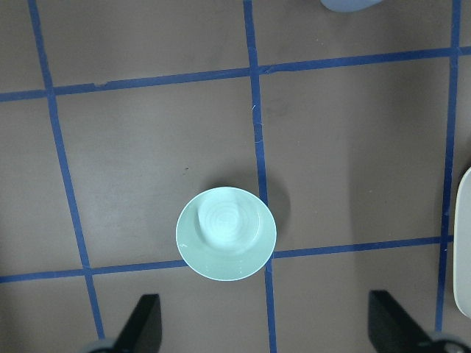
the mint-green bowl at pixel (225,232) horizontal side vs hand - Left
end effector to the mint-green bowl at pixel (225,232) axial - 0.287 m
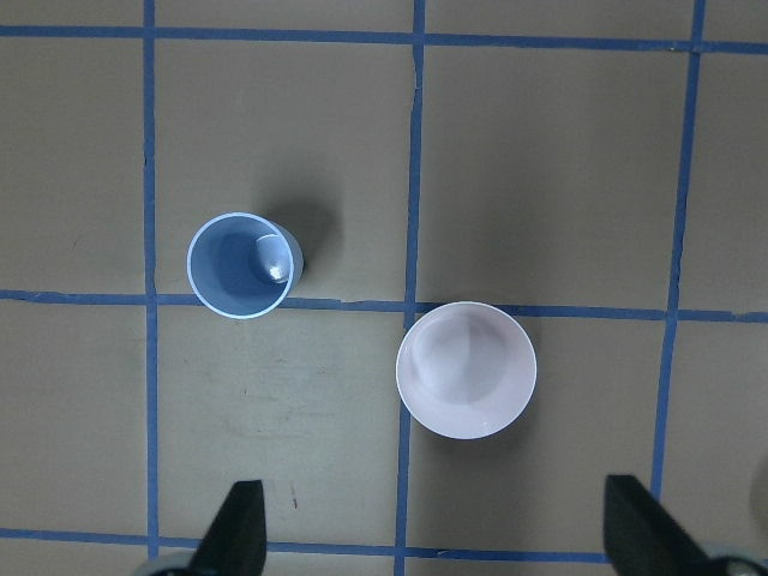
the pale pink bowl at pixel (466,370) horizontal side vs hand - Right
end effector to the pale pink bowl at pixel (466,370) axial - 0.352 m
